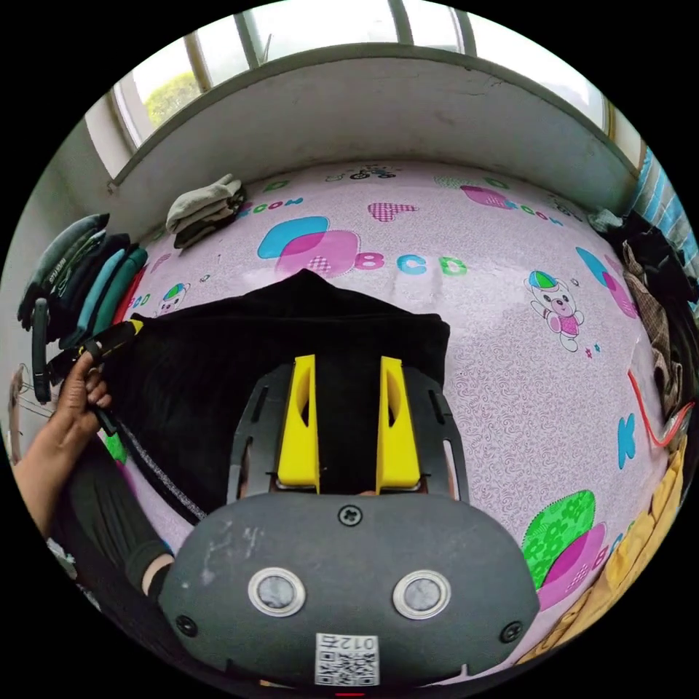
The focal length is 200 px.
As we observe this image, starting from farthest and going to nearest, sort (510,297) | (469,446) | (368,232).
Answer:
(368,232) > (510,297) > (469,446)

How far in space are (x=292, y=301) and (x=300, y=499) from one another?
226mm

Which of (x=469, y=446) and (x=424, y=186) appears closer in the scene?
(x=469, y=446)

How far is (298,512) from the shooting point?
0.043 metres

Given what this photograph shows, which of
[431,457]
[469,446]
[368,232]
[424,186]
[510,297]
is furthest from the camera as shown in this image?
[424,186]

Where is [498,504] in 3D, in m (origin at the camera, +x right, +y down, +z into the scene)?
(0.143, 0.144, 0.133)

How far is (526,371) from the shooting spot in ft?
0.597

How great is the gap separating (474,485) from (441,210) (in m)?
0.460

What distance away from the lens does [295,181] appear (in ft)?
1.638

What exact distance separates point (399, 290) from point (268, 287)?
0.568 ft

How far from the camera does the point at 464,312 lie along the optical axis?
0.738ft

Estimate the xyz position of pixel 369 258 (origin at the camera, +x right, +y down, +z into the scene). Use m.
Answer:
(0.028, -0.143, 0.283)

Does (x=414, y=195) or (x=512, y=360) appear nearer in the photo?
(x=512, y=360)

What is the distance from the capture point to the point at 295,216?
0.377m

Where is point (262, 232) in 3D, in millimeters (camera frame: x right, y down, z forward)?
(-190, -262, 370)

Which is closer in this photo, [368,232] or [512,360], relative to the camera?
[512,360]

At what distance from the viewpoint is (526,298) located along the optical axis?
0.726ft

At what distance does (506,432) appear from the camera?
6.36 inches

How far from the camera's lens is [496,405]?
0.573 ft

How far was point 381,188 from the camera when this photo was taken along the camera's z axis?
0.395 m

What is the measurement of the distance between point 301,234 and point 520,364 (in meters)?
0.403

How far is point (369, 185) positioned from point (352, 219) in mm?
192

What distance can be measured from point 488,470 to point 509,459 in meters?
0.026
